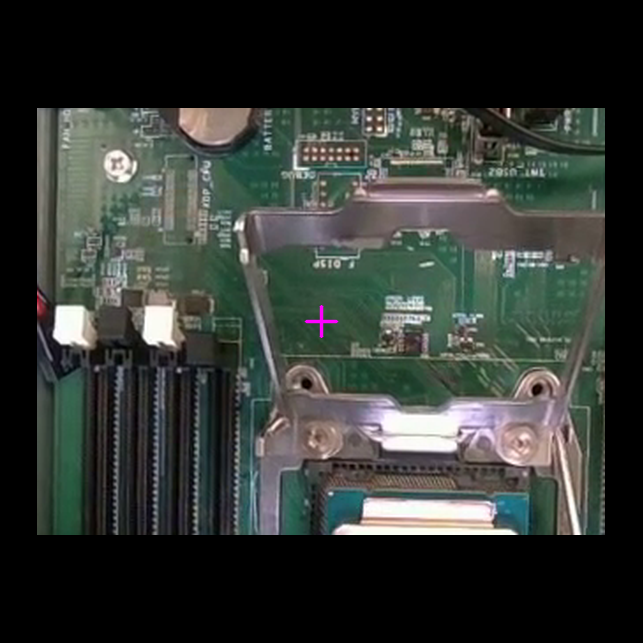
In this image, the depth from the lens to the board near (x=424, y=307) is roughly 165 mm.
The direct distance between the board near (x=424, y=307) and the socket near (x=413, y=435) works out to 30 mm.
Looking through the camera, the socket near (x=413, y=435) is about 157 mm away.
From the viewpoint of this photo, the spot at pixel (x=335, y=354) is 167 mm away.
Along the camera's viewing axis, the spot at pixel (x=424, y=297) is 165 mm out.
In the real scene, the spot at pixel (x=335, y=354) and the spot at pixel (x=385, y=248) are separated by 28 mm, point to point.
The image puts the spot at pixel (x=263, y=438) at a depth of 163 mm.
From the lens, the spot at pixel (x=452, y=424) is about 156 mm away.
